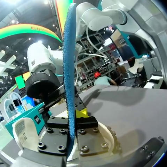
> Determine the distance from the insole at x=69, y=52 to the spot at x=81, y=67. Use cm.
Around 240 centimeters, point to point.
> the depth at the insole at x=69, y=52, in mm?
Estimated at 52 millimeters.
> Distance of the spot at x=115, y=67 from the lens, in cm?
Around 261 centimeters.
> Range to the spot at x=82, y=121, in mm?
Roughly 75 millimeters.
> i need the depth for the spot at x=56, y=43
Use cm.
It's 534 centimeters away.
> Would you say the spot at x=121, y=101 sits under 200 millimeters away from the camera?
no
